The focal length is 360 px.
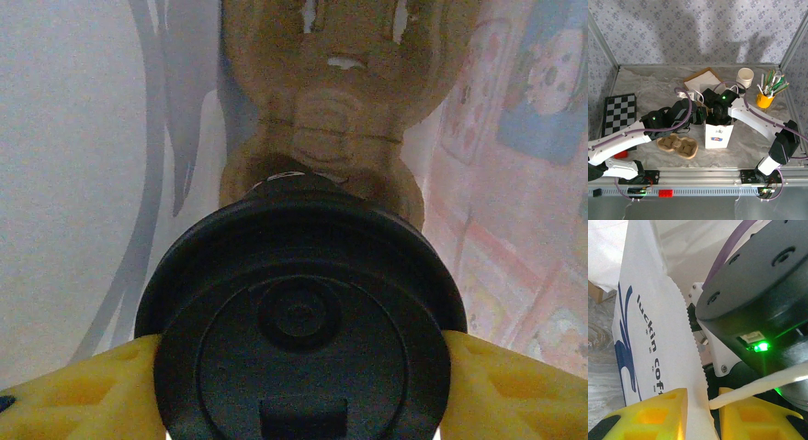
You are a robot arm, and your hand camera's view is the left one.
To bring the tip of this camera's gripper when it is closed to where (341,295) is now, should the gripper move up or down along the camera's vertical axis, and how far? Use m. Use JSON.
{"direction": "up", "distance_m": 0.018}

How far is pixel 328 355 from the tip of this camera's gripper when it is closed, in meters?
0.011

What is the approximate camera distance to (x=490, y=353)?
79mm

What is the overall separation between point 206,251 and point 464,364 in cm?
6.3

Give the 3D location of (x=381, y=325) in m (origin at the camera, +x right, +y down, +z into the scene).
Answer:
(0.020, 0.024, 0.082)

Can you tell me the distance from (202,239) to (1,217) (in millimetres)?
138

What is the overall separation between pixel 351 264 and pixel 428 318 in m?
0.022

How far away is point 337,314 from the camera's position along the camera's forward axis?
0.083m

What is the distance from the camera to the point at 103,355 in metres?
0.080

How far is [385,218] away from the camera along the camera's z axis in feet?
0.278

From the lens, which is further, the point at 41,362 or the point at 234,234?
the point at 41,362

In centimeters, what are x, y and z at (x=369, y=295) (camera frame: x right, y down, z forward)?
(1.6, 1.7, 7.9)

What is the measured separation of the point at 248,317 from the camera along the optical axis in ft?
0.269

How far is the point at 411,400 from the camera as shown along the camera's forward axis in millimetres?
83

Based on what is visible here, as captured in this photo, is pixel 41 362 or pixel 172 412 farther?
pixel 41 362

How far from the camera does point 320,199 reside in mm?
84

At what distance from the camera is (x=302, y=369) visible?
8.7cm

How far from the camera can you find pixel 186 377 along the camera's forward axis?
80 mm

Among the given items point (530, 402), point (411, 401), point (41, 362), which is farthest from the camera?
point (41, 362)

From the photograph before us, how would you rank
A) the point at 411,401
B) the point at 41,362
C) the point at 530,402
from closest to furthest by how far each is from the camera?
the point at 530,402 → the point at 411,401 → the point at 41,362

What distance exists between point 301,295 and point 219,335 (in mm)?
21

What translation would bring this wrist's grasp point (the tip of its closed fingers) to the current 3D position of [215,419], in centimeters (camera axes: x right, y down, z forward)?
(-2.0, 1.3, -0.7)

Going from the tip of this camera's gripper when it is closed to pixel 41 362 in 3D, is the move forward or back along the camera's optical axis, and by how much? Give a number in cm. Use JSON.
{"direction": "forward", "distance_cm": 10.6}

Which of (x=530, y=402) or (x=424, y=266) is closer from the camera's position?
(x=530, y=402)

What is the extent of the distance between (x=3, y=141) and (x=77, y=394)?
0.136 meters

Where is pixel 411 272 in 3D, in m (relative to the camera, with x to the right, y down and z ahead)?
(0.028, 0.013, 0.087)
